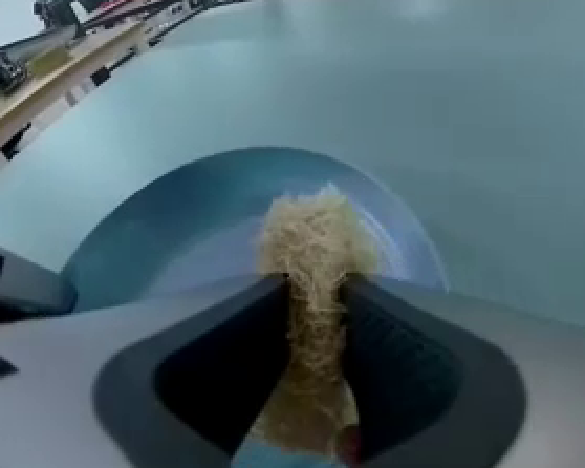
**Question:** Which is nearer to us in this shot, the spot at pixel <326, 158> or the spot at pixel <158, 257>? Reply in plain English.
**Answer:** Of the spot at pixel <326, 158> and the spot at pixel <158, 257>, the lower depth value goes to the spot at pixel <326, 158>.

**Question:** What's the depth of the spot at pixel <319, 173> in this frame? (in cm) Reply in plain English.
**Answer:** The camera sees the spot at pixel <319, 173> at a depth of 21.3 centimeters.

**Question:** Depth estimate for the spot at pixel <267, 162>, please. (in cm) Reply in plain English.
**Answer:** The spot at pixel <267, 162> has a depth from the camera of 22.8 centimeters.

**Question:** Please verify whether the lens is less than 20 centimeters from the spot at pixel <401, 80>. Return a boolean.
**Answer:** False

